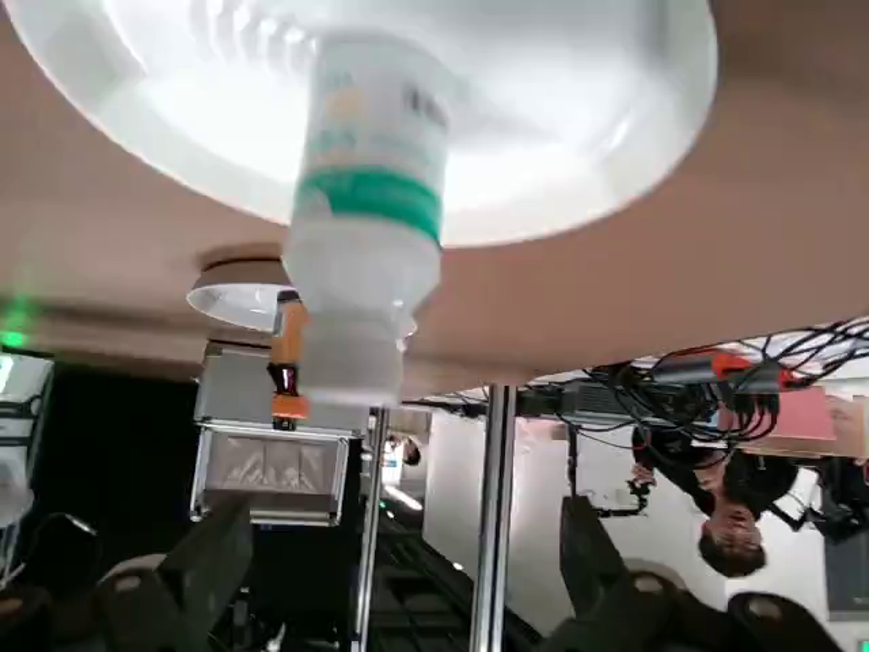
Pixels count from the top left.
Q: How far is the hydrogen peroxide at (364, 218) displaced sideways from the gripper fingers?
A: 0.4 inches to the left
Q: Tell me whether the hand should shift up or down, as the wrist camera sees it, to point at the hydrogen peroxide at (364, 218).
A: up
